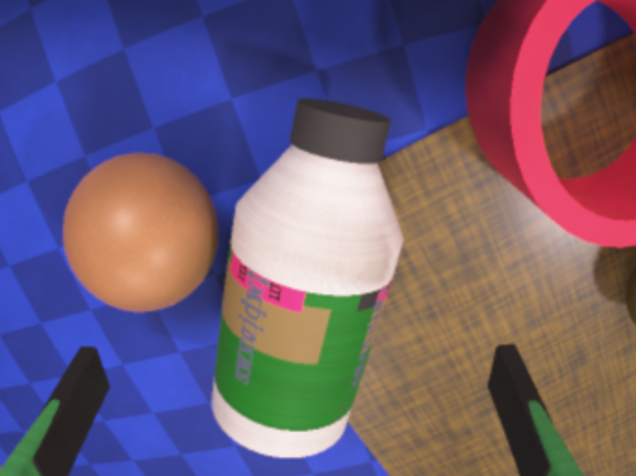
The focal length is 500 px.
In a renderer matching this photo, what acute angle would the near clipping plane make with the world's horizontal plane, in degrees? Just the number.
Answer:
23
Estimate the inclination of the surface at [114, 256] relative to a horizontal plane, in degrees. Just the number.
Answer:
8
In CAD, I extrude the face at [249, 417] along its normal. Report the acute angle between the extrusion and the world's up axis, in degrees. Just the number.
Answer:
25
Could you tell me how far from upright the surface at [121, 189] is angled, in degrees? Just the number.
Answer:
39
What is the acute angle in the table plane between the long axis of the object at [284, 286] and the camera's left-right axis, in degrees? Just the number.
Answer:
79
